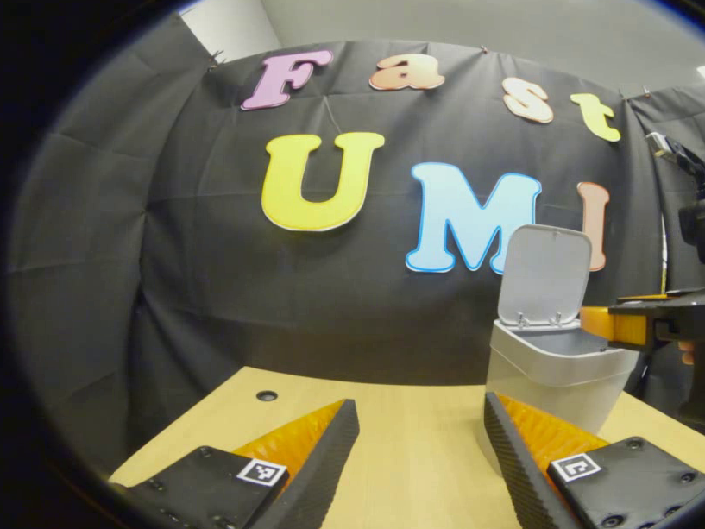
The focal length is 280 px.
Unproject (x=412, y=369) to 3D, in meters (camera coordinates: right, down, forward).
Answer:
(0.171, 0.361, 0.761)

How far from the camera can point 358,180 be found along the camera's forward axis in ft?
2.52

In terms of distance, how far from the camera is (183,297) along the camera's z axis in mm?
838

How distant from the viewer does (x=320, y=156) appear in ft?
2.57

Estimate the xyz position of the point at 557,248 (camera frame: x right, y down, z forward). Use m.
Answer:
(0.408, -0.043, 0.445)

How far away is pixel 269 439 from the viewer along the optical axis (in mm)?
95

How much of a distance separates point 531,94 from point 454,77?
0.32 m

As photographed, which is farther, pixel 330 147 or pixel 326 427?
pixel 330 147

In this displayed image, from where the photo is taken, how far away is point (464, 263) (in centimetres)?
73.5

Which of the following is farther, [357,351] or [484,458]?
[357,351]

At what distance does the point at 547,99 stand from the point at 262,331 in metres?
1.41

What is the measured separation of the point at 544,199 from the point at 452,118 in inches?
16.74

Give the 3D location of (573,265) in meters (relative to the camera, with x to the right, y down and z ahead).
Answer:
(0.457, -0.005, 0.443)

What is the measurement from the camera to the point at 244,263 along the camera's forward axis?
0.81 metres

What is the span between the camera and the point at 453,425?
51.4 centimetres

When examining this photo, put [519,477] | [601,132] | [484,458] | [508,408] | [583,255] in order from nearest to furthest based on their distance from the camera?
[519,477]
[508,408]
[484,458]
[583,255]
[601,132]

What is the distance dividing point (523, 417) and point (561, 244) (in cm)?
50.9

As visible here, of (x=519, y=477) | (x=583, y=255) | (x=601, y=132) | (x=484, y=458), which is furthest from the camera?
(x=601, y=132)

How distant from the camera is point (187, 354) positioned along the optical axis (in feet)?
2.77

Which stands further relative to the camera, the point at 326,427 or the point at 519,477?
the point at 326,427

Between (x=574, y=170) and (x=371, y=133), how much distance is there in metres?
0.72

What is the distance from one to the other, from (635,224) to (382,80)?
3.839 ft

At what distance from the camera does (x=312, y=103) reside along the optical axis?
31.12 inches
